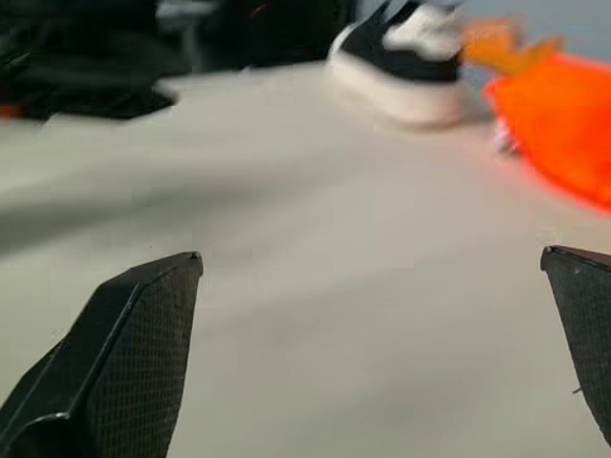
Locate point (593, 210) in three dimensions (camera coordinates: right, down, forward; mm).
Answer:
(223, -15, 373)

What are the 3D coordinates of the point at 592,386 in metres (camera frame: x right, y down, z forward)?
(0.048, 0.026, 0.080)

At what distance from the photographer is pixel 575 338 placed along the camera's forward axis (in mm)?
86

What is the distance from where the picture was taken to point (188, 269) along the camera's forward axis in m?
0.094

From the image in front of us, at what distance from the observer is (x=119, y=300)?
7.2 centimetres

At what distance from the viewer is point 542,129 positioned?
1.371 ft

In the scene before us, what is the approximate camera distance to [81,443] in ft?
0.191

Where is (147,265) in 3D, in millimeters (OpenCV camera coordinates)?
(-27, 6, 86)

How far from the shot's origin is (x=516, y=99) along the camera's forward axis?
451mm

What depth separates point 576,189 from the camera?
384 mm

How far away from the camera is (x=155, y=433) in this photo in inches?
2.90

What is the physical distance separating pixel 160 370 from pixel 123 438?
14 mm

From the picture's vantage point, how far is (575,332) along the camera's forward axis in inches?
3.41
